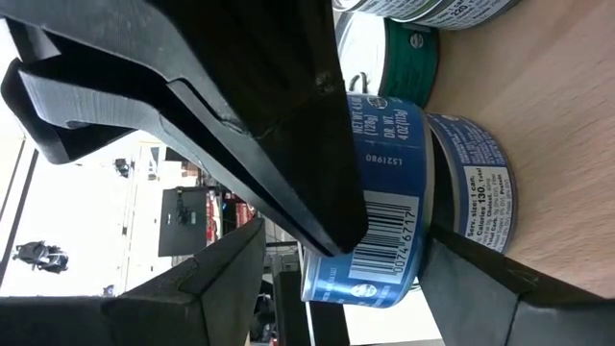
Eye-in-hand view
1. I'd like the distance from the camera to the spot at (469, 85). A rough figure will do. Write numbers in words.
fifteen centimetres
2. I'd like the distance from the camera to the spot at (51, 206). A rough figure will do. Write numbers in words.
three hundred fifty-five centimetres
3. I'd like the distance from the camera to the spot at (396, 236). A rough figure will do. Write numbers in words.
nine centimetres
4. I'd like the distance from the camera to the spot at (13, 191). A rough figure will do. Write numbers in words.
two hundred fourteen centimetres
5. I'd like the distance from the camera to the spot at (160, 102). A rough figure will do. Write numbers in words.
eight centimetres
6. I'd like the distance from the camera to the spot at (98, 93). A rough figure will do. Write numbers in words.
seven centimetres
